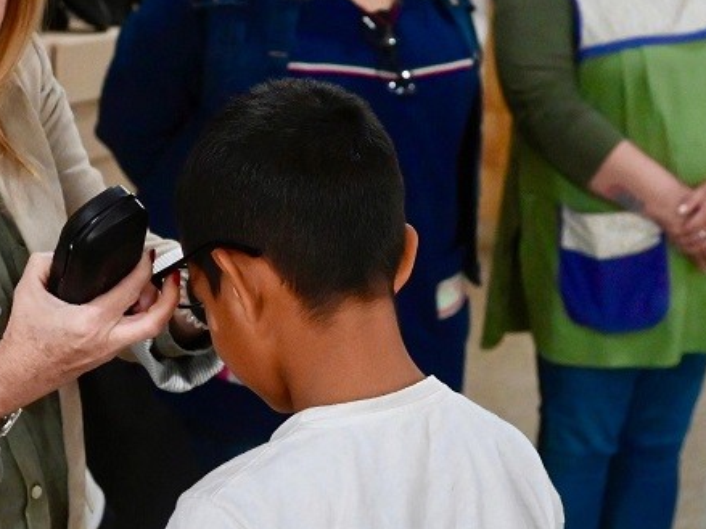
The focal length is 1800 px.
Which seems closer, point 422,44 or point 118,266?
point 118,266

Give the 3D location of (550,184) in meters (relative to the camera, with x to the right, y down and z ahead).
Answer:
(0.32, -0.13, 2.93)

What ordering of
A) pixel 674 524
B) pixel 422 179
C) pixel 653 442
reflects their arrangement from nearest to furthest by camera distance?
pixel 422 179 → pixel 653 442 → pixel 674 524

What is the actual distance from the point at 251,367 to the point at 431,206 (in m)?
1.24

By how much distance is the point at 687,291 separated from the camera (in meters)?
2.94

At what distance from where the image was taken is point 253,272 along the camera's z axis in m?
1.34

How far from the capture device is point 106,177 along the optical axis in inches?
151

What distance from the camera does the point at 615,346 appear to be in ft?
9.57

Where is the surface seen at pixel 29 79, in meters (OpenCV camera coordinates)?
(-0.31, -0.18, 1.70)

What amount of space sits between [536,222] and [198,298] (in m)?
1.63

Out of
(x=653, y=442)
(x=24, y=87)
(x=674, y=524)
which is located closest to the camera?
(x=24, y=87)

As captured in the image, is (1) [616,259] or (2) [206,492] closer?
(2) [206,492]

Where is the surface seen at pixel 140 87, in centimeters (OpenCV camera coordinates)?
(-31, -26, 257)

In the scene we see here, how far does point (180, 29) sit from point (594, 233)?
0.77m

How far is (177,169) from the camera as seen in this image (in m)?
2.56

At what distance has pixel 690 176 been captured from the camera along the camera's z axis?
9.47 feet

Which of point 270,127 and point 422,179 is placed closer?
point 270,127

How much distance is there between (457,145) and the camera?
2.63 m

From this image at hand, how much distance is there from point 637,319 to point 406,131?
604mm

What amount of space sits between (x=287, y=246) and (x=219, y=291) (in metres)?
0.08

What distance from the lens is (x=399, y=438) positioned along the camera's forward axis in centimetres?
133

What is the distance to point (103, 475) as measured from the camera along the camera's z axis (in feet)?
11.1

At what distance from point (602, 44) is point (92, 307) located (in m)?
1.63
